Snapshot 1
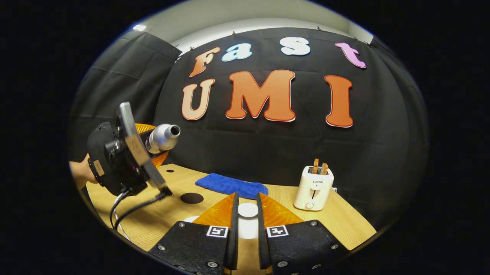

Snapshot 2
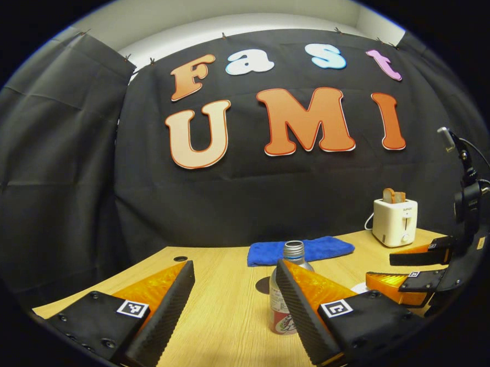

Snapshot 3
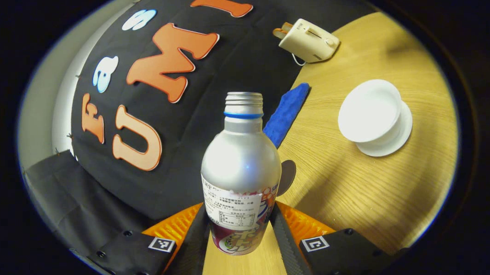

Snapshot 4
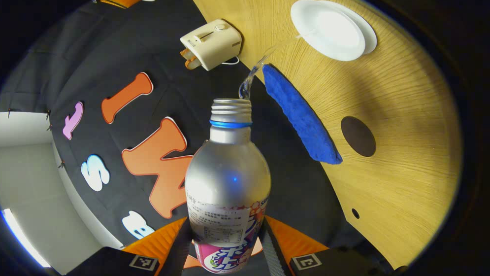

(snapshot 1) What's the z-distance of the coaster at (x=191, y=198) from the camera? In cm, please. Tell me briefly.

Estimated at 39.5 centimeters.

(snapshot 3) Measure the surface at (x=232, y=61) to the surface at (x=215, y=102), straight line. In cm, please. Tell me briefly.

Somewhere around 18.0 centimeters.

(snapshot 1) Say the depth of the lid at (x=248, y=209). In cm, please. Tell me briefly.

Close to 10.8 centimeters.

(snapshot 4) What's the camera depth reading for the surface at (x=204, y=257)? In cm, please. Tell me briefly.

It's roughly 9.5 centimeters from the lens.

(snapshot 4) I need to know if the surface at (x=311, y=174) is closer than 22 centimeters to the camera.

no

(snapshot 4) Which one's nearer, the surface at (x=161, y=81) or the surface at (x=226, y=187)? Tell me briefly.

Closer: the surface at (x=226, y=187)

